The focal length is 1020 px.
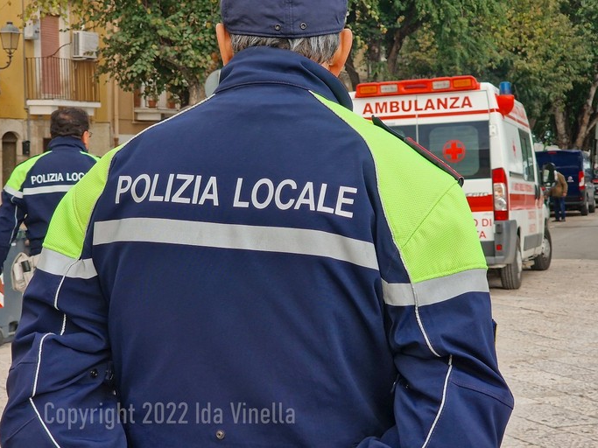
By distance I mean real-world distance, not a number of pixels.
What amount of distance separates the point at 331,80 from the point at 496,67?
30365 mm

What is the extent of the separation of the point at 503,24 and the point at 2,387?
2473cm

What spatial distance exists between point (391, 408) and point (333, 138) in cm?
53

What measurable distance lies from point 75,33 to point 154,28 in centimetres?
903

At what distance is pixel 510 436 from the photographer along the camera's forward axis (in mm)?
5674

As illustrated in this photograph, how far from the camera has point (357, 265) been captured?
73.3 inches

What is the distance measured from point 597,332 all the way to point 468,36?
19196 mm

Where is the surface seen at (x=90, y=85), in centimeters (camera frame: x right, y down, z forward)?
(-633, -422, 3109)

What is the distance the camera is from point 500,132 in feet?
40.2

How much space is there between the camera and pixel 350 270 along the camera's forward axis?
1.87m

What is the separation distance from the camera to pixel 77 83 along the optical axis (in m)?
30.7

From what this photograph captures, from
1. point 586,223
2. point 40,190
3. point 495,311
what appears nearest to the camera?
point 40,190

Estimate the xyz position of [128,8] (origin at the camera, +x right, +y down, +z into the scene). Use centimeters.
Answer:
(-364, -460, 2183)

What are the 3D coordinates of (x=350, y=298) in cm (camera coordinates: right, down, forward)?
(9, 14, 187)

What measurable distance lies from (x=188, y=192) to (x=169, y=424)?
0.44 meters

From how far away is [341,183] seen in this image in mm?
1884

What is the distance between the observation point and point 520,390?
6.90 m

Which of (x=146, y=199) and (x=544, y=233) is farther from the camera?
(x=544, y=233)

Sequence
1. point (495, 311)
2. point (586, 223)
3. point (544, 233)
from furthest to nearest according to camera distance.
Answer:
point (586, 223)
point (544, 233)
point (495, 311)

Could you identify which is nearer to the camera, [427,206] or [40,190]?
[427,206]

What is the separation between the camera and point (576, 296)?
12.5m

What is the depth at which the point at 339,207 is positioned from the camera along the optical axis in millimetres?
1874

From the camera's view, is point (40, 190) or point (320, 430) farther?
point (40, 190)
